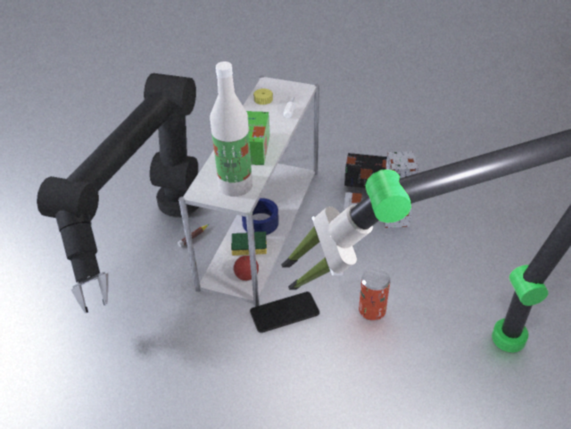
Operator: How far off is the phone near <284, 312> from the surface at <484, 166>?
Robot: 69cm
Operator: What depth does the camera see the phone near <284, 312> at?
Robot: 155cm
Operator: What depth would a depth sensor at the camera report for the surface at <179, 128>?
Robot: 168cm
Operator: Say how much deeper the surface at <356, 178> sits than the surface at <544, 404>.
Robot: 49cm
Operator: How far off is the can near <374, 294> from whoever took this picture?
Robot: 147cm
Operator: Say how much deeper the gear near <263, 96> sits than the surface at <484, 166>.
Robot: 62cm
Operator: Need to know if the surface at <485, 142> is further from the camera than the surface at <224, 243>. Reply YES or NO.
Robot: YES
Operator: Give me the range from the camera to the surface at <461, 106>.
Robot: 217cm
